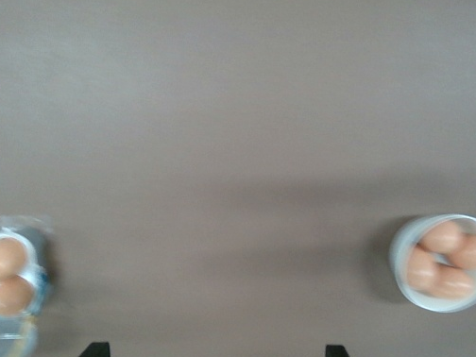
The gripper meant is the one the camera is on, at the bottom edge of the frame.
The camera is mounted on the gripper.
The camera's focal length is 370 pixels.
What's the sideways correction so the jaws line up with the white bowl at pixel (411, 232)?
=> Roughly 0.203 m right for the white bowl.
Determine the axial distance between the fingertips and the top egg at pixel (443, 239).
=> Something like 0.238 m.
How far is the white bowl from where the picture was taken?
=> The camera is 0.416 m from the white bowl.
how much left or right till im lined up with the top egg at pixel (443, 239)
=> 0.232 m right, roughly.
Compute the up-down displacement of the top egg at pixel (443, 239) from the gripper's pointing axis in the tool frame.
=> Target offset 0.010 m up.
